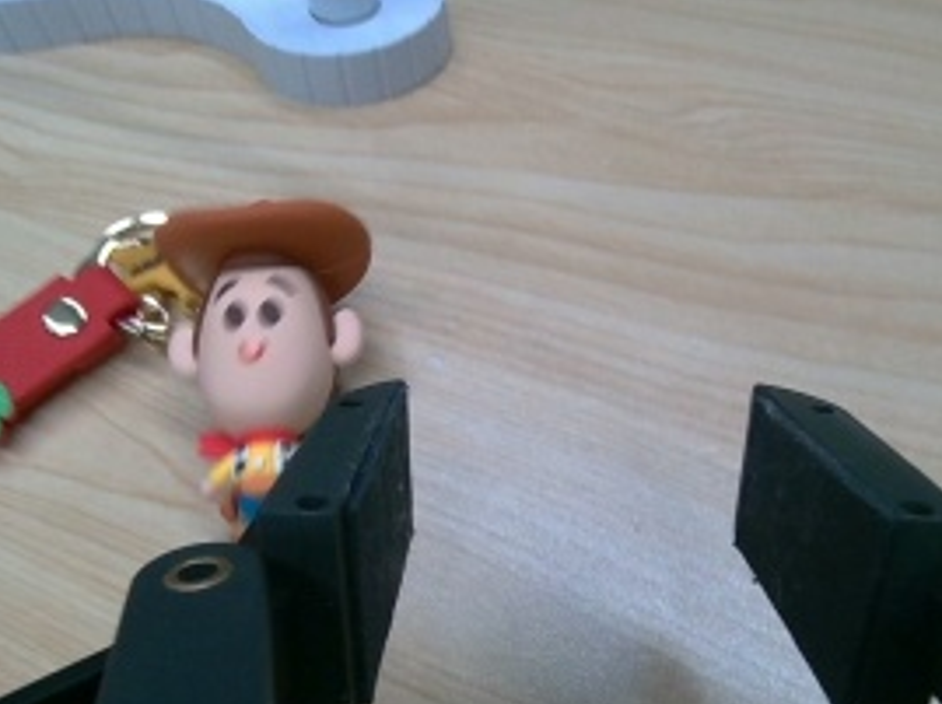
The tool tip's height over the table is 1.1 inches.
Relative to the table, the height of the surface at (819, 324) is 0.0 inches.
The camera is 4.9 inches above the table.
